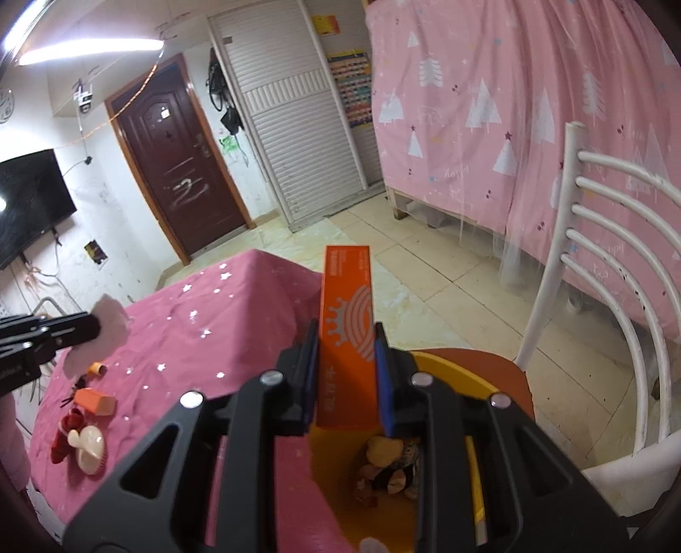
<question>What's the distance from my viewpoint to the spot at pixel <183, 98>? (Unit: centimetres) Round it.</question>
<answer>About 174 cm.</answer>
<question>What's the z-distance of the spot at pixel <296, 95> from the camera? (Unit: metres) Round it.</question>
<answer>About 1.64 m.</answer>
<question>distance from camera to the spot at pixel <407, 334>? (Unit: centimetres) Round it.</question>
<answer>About 105 cm.</answer>
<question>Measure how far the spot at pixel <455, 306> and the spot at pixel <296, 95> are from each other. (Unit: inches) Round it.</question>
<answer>About 70 in.</answer>
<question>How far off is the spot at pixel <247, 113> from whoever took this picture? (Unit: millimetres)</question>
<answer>About 1563 mm.</answer>
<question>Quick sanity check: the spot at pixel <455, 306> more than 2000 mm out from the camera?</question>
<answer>No.</answer>
